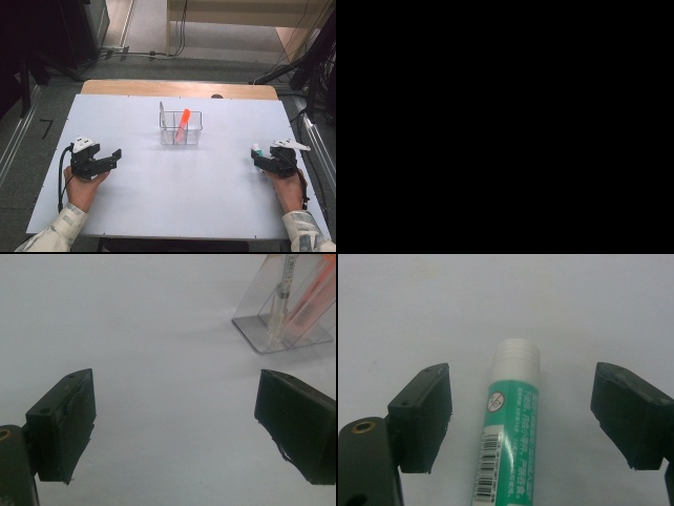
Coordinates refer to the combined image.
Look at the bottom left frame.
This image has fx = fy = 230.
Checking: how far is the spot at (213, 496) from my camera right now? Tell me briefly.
Somewhere near 150 mm.
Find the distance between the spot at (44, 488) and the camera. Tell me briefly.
About 127 mm from the camera.
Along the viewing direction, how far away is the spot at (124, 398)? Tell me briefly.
176 mm.
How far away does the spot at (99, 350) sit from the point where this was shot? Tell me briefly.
The spot at (99, 350) sits about 198 mm away.
